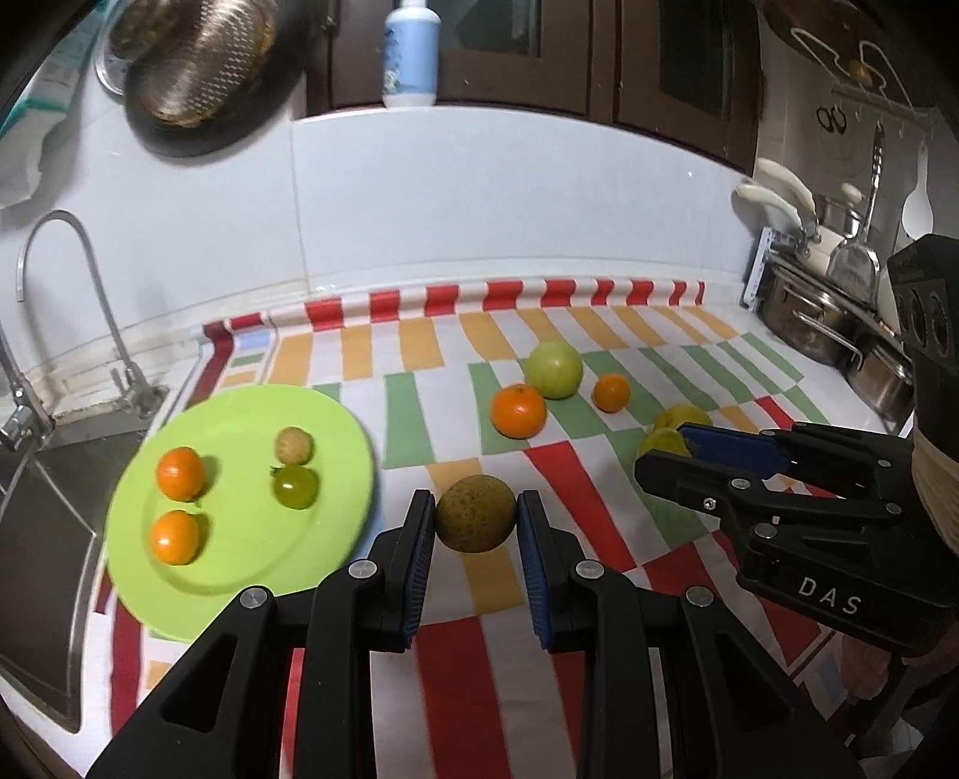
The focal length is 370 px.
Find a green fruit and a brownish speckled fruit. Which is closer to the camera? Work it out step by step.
Green fruit: pixel (295, 487), depth ≈ 19.9 cm
Brownish speckled fruit: pixel (475, 520), depth ≈ 11.0 cm
Depths: 11.0 < 19.9
Closer: brownish speckled fruit
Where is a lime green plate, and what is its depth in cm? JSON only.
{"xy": [240, 558], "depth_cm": 17.7}
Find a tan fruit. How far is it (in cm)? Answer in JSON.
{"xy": [294, 445], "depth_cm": 22.6}
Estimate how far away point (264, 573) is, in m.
0.17
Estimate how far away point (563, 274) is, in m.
0.44
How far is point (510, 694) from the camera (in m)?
0.14
